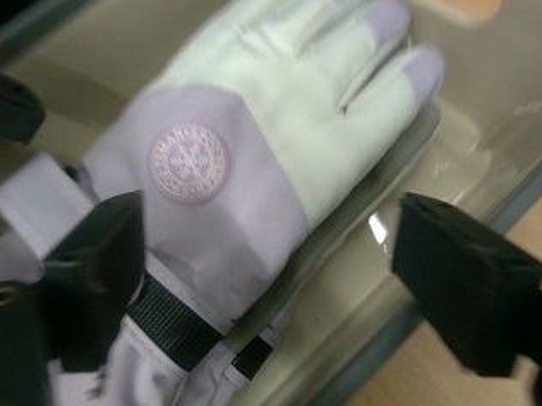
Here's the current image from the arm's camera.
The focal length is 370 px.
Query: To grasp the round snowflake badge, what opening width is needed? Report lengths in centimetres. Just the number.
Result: 3
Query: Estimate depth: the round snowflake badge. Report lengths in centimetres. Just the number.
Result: 14
